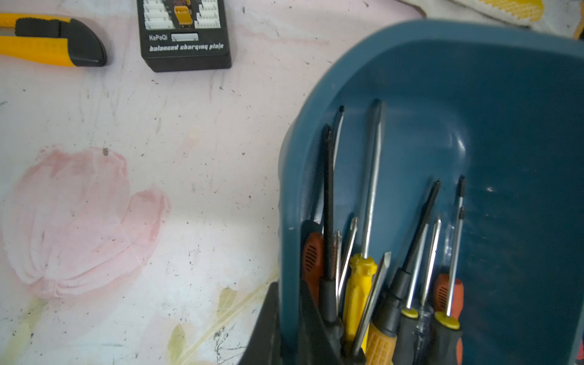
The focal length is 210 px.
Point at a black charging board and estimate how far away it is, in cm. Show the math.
Pixel: (179, 44)
Edge pixels: (139, 36), (227, 32)
Size in pixels = sqrt((227 - 139)**2 + (36 - 32)**2) = 88 px
Physical size ~ 6.9 cm
Depth = focal length * physical size / size in pixels = 210 * 6.9 / 88 = 16.5 cm
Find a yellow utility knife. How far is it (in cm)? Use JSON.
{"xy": [57, 41], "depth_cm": 15.6}
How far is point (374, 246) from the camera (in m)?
0.14
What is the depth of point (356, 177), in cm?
13.9
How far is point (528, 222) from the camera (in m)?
0.12
